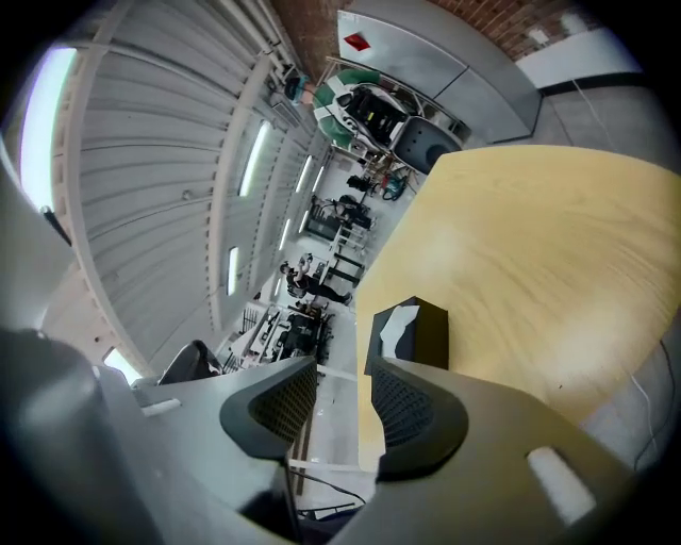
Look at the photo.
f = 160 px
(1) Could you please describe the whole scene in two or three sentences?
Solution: A tilted fisheye view shows a gripper with two dark-tipped fingers near a light wooden table, with a small black box on it. Behind it is a large workshop-like room with a white ribbed ceiling, bright strip lights, grey cabinets and assorted equipment. A person in dark clothing is standing in the background.
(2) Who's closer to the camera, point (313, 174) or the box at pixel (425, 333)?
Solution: box at pixel (425, 333)
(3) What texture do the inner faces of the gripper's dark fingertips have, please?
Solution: A fine, grid-like texture
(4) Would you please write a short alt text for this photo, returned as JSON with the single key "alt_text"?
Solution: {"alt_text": "Fisheye view of a gripper facing a black box on a wooden table in a cluttered workshop"}
